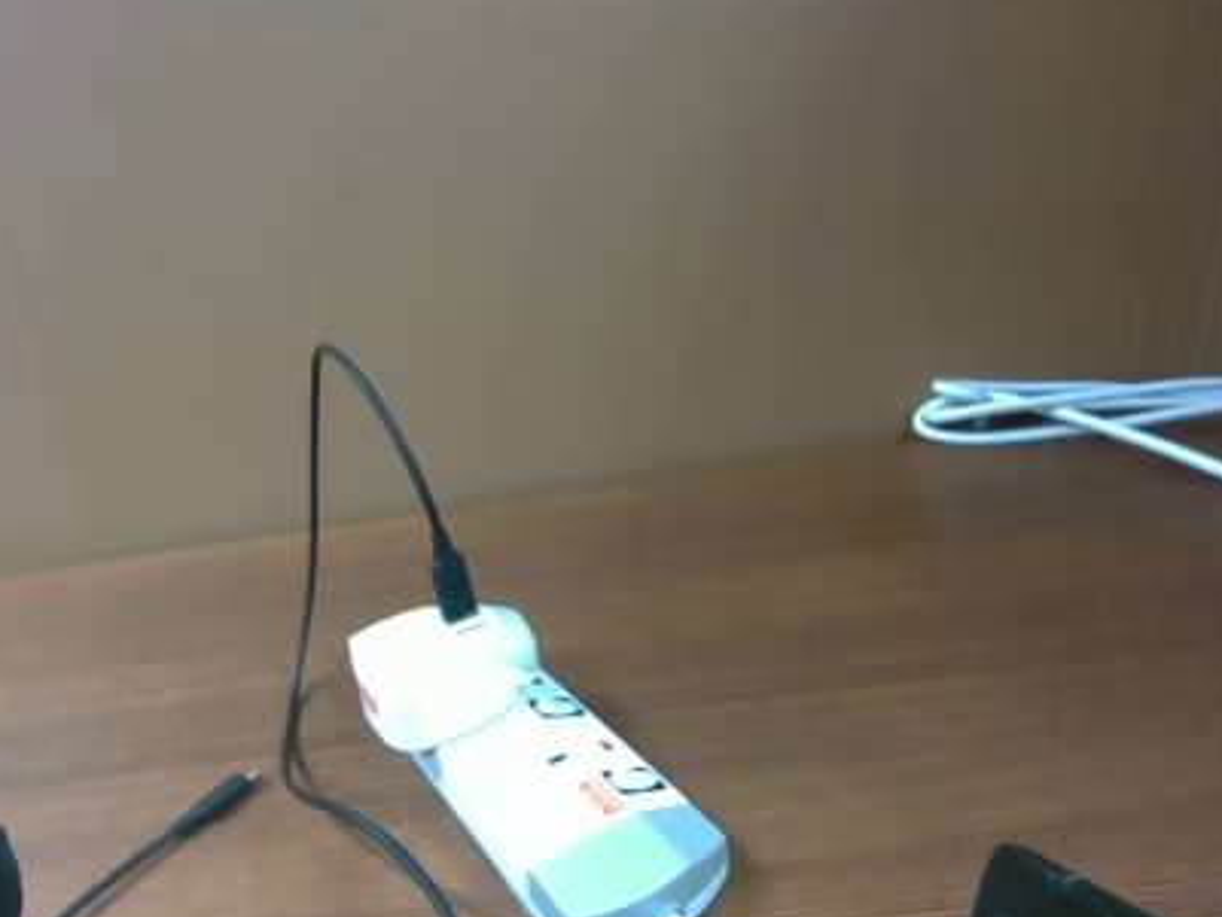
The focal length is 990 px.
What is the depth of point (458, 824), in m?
0.373
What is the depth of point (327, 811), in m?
0.388
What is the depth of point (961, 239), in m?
0.597
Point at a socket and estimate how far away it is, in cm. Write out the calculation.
Location: (537, 787)
Endpoints: (464, 827), (596, 718)
Size in the image = √((596 - 464)² + (827 - 718)²) = 171 px
Real size ≈ 6.5 cm
Distance = focal length · real size / size in the image = 990 · 6.5 / 171 = 37.6 cm
